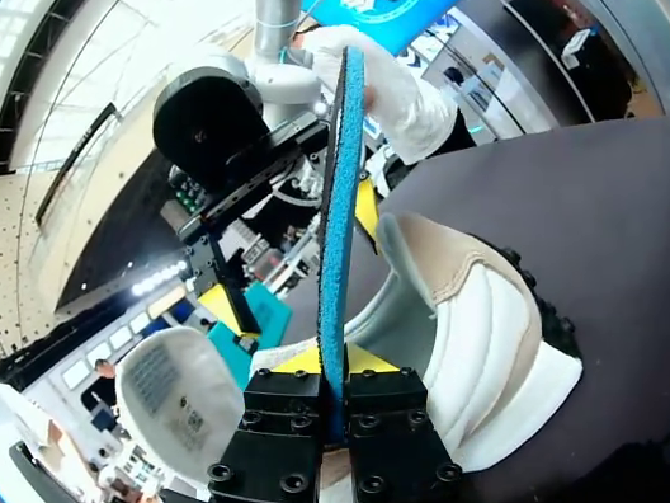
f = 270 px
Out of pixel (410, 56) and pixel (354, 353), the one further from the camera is pixel (410, 56).
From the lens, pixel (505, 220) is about 245 millimetres away.
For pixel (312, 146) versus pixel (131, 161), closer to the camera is pixel (312, 146).
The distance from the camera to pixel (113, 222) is 4660 millimetres.
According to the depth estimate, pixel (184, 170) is 155 millimetres from the camera.
